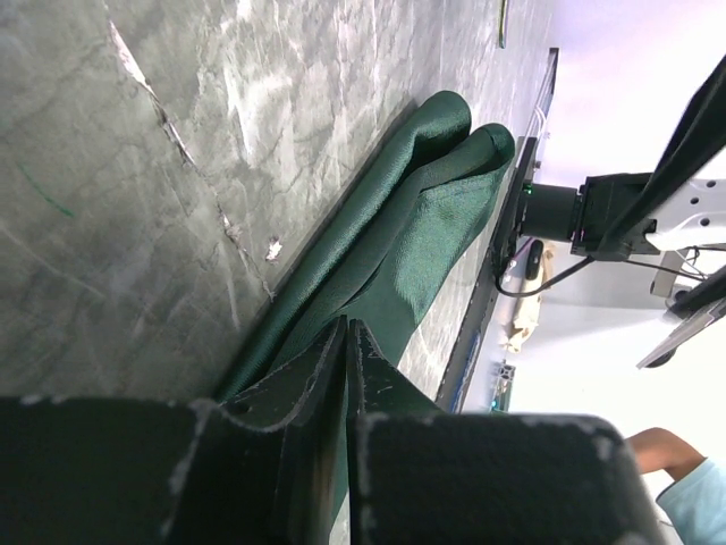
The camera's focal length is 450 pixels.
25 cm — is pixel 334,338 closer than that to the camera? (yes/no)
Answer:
Yes
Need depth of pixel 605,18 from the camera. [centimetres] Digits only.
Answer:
59.0
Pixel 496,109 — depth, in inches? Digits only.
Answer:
13.4
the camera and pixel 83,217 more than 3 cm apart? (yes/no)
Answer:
Yes
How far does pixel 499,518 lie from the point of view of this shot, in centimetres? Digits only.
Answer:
2.9
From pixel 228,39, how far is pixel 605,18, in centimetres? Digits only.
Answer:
68.1
